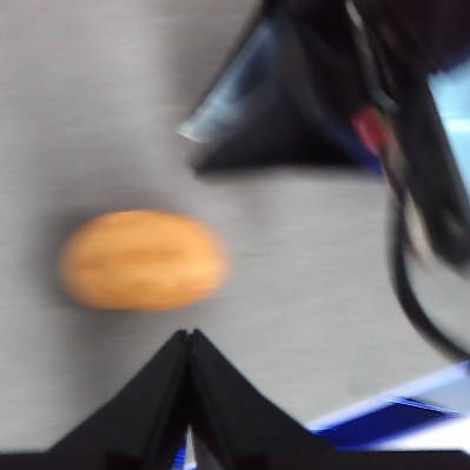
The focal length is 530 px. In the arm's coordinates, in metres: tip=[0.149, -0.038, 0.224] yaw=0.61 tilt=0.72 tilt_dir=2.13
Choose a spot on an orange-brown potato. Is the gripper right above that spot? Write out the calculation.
Orange-brown potato: pixel (138, 259)
Going straight down, the gripper lands at: (176, 416)
Error right in the image ≈ -0.022 m
Error up in the image ≈ 0.080 m
Image right, in the arm's axes = (cos(yaw), sin(yaw)) = (cos(0.61), sin(0.61)) = (0.820, 0.573)
Image up, in the arm's axes = (-sin(yaw), cos(yaw)) = (-0.573, 0.820)
Move = error right × image right + error up × image up = -0.022 × (0.820, 0.573) + 0.080 × (-0.573, 0.820) = (-0.064, 0.053) m
Target = tip + move = (0.149, -0.038) + (-0.064, 0.053) = (0.085, 0.015) m
Length of the move = √((-0.064)² + 0.053²) = 0.083 m
Lined up (within 0.02 m)? 0.083 ≥ 0.02, so no
